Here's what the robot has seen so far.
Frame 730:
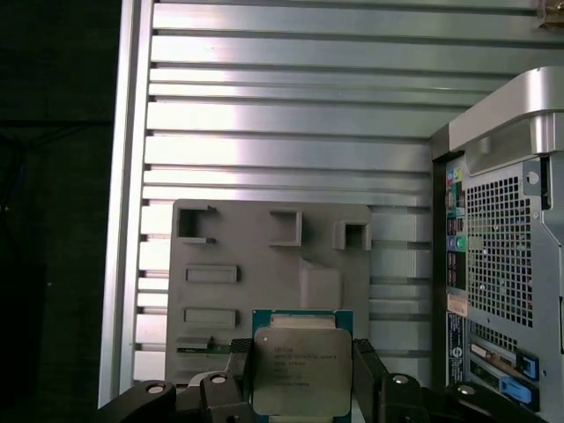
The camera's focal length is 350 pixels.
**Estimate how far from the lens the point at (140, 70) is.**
40.1 centimeters

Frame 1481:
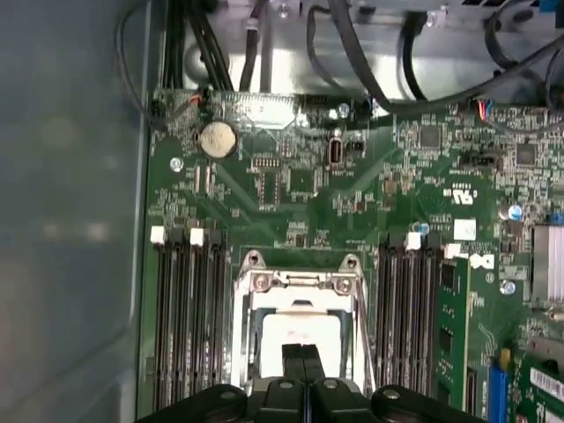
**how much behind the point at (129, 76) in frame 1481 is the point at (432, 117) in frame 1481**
2.7 centimeters

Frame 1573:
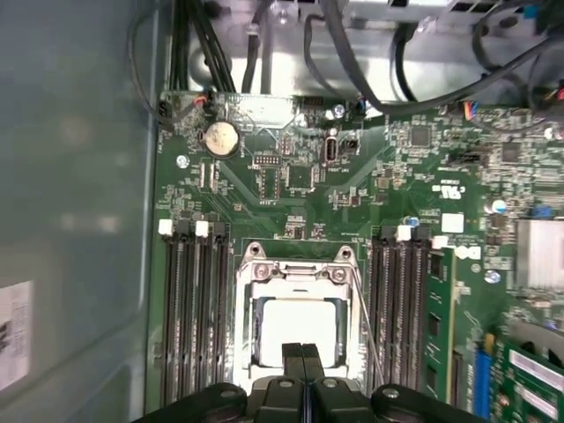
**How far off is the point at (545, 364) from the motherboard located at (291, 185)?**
15.7 centimeters

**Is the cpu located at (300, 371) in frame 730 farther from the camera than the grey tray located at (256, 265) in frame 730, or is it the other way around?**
the grey tray

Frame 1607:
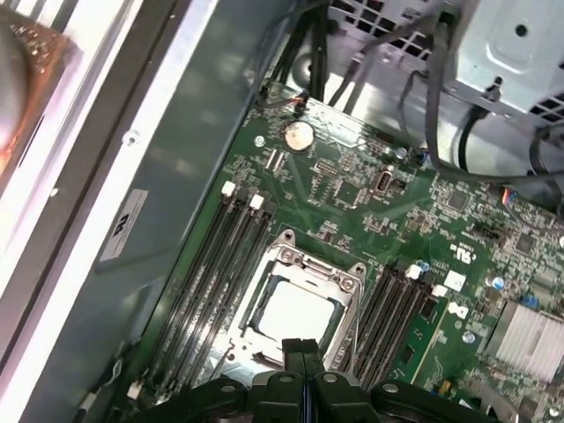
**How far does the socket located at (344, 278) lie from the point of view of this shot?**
24.1 centimeters

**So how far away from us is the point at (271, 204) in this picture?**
22.9 centimeters

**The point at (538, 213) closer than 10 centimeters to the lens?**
no

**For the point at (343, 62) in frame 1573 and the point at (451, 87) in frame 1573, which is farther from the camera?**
the point at (451, 87) in frame 1573

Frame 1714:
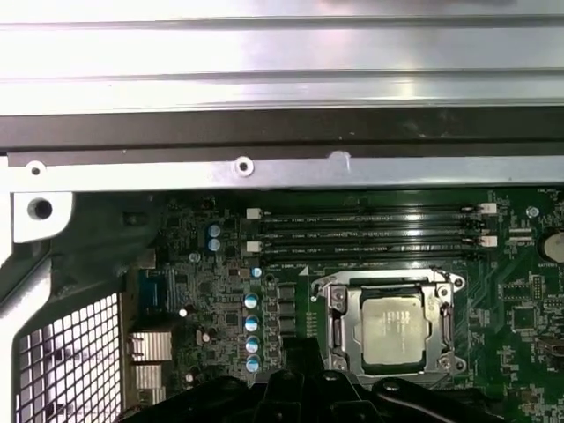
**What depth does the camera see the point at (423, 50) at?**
25.8 centimeters

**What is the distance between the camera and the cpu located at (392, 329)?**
22.5 centimeters

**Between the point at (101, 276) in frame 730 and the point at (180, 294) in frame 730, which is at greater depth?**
the point at (101, 276) in frame 730

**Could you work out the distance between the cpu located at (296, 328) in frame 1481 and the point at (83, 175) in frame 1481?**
12.8 centimeters

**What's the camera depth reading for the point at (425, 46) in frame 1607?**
23.8 centimeters

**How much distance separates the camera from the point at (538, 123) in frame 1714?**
8.2 centimeters

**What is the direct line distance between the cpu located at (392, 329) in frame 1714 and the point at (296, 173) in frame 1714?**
17.8 centimeters

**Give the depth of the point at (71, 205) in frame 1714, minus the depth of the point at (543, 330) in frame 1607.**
-15.6 centimeters

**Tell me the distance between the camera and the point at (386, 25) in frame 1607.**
23.6 centimeters

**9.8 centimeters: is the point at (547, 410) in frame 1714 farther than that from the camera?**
yes

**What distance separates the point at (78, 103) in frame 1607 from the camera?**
26.8 centimeters

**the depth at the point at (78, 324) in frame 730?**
120.0 centimeters

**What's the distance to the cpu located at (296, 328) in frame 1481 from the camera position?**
19.0 centimeters

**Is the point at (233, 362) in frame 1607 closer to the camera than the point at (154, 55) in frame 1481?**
no

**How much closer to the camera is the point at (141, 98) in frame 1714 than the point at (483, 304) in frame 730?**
4.8 centimeters

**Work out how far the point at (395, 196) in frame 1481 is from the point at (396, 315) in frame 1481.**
6.7 centimeters

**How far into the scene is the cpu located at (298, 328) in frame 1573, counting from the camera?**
20.5 centimeters

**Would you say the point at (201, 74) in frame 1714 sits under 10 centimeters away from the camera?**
no

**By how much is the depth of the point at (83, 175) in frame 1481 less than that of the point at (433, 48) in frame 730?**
26.4 centimeters

